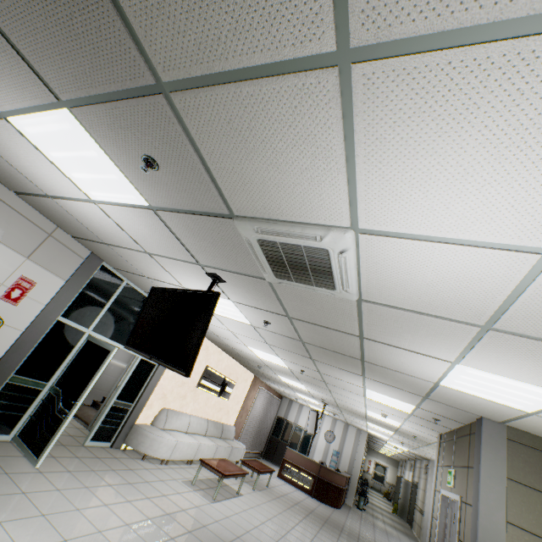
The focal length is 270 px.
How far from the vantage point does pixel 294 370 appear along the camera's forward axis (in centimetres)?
734

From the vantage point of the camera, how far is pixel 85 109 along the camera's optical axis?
189cm

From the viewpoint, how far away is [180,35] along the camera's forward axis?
1220 millimetres

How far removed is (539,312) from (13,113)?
4315 mm

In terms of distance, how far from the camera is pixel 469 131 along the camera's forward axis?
42.9 inches

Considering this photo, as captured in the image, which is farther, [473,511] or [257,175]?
[473,511]

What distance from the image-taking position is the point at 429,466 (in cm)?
1302

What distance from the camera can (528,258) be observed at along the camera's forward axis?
4.86ft

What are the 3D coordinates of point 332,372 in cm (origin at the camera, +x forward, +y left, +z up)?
(569, -129, -212)

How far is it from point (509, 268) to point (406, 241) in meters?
0.58

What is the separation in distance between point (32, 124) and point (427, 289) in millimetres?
3515

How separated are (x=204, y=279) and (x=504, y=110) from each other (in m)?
3.51

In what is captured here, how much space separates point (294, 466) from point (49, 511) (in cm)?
1055

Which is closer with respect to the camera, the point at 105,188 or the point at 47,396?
the point at 105,188

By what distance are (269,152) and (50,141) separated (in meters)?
2.20

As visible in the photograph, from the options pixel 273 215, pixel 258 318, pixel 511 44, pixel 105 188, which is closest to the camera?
pixel 511 44

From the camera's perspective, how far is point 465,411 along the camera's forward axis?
4305mm

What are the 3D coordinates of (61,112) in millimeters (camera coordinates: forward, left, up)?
(2016, 1559, 1181)

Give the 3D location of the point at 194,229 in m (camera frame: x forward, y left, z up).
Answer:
(2.76, 0.78, 0.42)

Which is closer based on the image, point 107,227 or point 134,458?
point 107,227

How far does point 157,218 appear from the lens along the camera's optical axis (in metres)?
2.88

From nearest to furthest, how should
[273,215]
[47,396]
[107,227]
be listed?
[273,215] < [107,227] < [47,396]

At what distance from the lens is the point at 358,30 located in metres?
0.97
